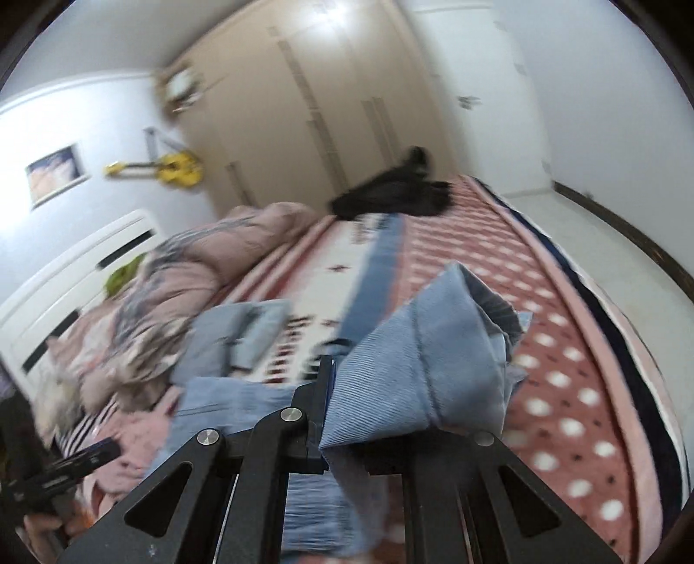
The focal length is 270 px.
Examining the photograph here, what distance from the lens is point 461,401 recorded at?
66 mm

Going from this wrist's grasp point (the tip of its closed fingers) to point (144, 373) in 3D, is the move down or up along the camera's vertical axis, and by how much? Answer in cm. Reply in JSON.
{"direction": "down", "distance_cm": 12.2}

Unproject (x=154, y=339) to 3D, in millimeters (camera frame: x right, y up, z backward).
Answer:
(-402, -93, -473)

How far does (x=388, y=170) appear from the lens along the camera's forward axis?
0.928 metres

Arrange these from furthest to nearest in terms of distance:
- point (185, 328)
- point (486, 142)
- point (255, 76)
point (486, 142) > point (255, 76) > point (185, 328)

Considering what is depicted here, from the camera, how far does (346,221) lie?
1004 mm

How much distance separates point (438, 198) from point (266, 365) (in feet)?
2.060

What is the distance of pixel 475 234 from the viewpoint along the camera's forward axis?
52.5 cm

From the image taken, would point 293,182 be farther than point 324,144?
Yes

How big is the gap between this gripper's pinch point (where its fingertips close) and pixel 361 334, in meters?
0.272

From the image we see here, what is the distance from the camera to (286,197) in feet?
6.642

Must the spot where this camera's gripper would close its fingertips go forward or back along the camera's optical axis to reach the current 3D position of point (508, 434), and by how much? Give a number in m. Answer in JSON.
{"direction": "forward", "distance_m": 0.047}

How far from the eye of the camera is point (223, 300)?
826 millimetres

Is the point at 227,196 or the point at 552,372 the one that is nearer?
the point at 552,372

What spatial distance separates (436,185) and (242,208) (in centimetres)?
101.0

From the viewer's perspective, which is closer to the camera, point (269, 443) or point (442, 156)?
point (269, 443)

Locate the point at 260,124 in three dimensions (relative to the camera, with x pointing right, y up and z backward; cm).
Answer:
(-62.0, 133.2, -170.9)

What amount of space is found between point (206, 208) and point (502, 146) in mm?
2809

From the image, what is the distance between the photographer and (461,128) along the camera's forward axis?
1840mm

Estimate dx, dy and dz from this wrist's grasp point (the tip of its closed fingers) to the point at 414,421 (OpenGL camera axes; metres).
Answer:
(0.019, 0.003, 0.065)

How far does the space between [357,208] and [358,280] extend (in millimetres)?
557

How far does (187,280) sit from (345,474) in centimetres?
94.1

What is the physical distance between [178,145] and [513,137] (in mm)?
3071

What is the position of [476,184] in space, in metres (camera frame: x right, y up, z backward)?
(0.491, 0.402, -0.818)

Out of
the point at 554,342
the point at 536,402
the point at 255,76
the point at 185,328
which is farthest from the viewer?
the point at 255,76

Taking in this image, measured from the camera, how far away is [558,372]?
19.5cm

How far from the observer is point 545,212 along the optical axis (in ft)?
5.022
